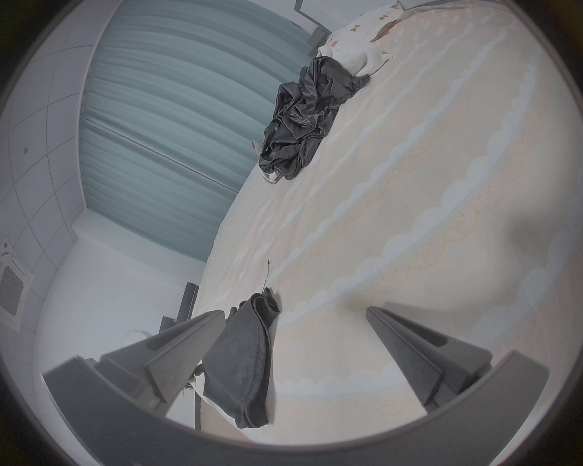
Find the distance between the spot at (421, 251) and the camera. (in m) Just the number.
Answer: 0.086
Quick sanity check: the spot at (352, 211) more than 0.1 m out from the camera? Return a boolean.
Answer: True
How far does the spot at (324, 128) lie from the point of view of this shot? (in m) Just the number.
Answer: 0.283
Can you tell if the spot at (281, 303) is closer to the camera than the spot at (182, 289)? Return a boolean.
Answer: True
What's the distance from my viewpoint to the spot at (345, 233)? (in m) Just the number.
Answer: 0.151
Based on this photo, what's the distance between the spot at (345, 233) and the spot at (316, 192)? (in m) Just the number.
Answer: 0.098
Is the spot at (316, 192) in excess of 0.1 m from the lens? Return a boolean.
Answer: True
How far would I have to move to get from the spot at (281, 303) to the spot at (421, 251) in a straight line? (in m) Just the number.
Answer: 0.164
